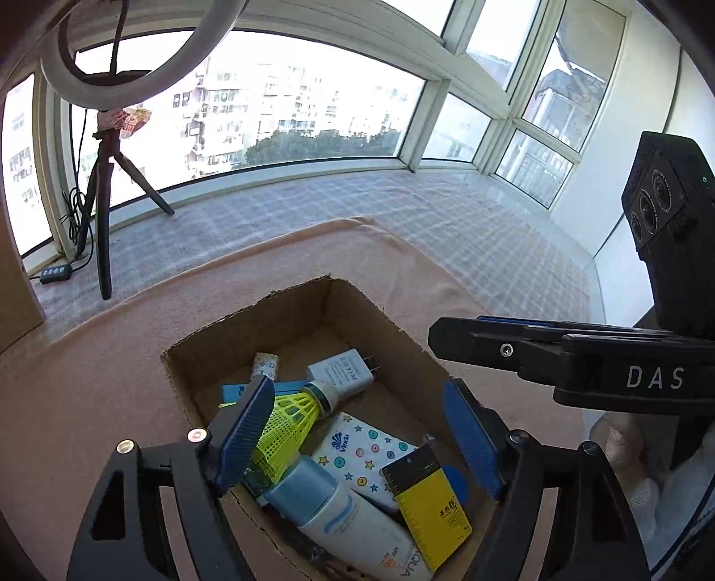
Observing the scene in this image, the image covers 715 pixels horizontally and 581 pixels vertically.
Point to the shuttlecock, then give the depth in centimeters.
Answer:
[290, 413], 15.8 centimeters

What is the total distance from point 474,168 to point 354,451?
1458 mm

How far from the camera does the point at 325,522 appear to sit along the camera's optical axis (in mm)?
124

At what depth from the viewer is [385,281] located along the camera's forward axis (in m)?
0.37

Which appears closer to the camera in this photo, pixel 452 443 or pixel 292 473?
pixel 292 473

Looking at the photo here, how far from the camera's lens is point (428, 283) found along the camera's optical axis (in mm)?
387

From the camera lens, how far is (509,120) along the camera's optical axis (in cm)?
102.2

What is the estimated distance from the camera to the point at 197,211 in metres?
0.38

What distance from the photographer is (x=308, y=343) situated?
0.864 ft

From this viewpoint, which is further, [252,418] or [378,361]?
[378,361]

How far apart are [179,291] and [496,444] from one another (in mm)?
319

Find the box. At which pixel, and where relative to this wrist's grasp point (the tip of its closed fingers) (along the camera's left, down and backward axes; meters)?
(401, 336), offset (-0.035, -0.008, -0.095)

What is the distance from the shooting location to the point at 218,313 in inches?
10.33

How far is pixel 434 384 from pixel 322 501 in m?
0.13

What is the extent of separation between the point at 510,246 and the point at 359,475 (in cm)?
64.7

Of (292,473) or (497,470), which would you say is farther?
(292,473)

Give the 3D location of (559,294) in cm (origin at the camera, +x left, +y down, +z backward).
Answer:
(-47.8, -2.6, -53.2)

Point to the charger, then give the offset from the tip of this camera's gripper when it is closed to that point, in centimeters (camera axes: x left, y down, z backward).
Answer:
(342, 372), offset (1.3, 2.1, -9.1)

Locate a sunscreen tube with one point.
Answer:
[358, 532]

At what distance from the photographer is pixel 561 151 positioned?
0.93 metres

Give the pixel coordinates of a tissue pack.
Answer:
[363, 452]

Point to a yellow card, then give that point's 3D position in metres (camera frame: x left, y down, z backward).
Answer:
(426, 491), at (-0.049, 0.136, -0.163)

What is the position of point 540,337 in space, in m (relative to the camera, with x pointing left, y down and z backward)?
(-0.061, 0.011, -0.077)
